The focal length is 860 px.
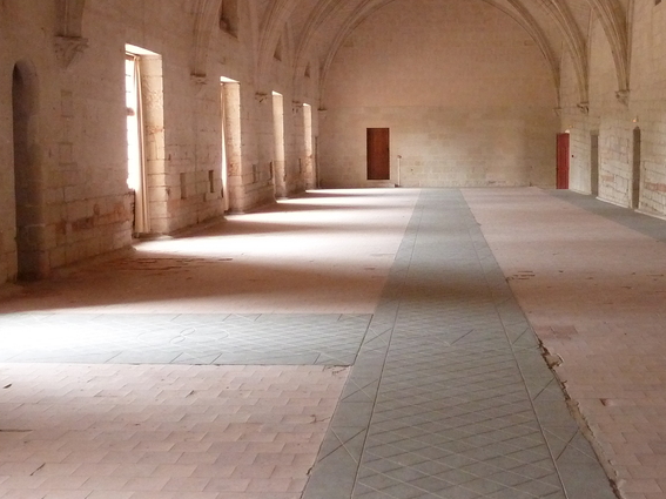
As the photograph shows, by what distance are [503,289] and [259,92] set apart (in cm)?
1319

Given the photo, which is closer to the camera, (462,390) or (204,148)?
(462,390)

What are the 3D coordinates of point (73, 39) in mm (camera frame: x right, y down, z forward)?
(-2923, -2395, 9833)

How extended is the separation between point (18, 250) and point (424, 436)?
6.55m

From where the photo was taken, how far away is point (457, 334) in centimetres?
640

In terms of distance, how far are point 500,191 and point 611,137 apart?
4.73 meters

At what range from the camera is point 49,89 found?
9.72 m

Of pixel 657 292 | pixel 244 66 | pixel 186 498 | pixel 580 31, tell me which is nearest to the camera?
pixel 186 498

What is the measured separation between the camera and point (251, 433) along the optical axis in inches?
170

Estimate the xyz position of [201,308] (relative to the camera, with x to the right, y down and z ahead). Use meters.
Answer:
(-1.15, 0.51, 7.75)

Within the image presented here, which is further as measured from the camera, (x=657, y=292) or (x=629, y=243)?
(x=629, y=243)

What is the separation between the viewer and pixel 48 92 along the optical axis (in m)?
9.69

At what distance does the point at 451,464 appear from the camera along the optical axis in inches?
150

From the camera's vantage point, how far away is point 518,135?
93.7 feet

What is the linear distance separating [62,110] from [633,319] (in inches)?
267

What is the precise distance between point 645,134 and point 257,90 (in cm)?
891

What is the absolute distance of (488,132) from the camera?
28.6 metres

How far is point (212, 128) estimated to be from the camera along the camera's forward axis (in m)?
16.1

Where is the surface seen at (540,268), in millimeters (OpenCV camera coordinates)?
(2360, 210, 9559)

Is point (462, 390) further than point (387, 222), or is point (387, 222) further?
point (387, 222)

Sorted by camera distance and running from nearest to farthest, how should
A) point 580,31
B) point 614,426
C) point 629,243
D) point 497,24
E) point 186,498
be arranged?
point 186,498, point 614,426, point 629,243, point 580,31, point 497,24

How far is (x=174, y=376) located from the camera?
5.46 meters

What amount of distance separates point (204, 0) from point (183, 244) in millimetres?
4842
